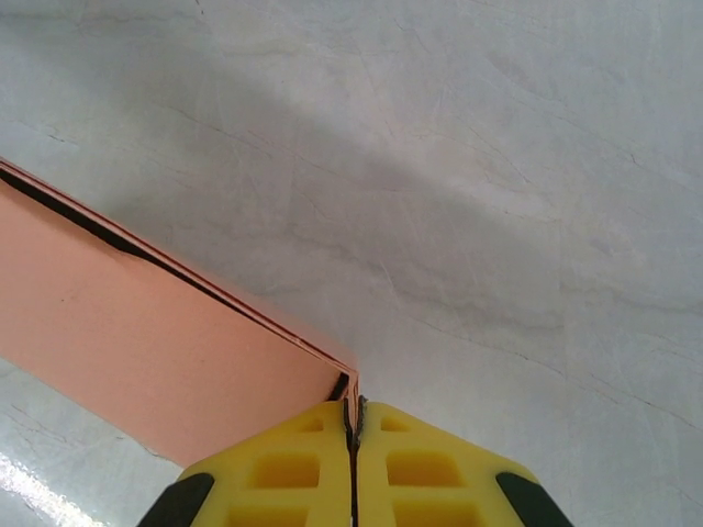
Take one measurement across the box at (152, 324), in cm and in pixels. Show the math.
Actual size ~ 4.3 cm
Edges: (102, 417), (185, 266)
Size in pixels = sqrt((185 - 102)**2 + (417 - 266)**2) = 172 px
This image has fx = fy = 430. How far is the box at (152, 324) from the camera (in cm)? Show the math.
Depth = focal length * actual size / size in pixels = 430 * 4.3 / 172 = 10.8 cm
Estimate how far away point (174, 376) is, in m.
0.10
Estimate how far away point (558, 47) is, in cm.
26.6
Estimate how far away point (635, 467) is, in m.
0.21
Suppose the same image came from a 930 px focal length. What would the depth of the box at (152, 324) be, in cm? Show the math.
Depth = focal length * actual size / size in pixels = 930 * 4.3 / 172 = 23.2 cm
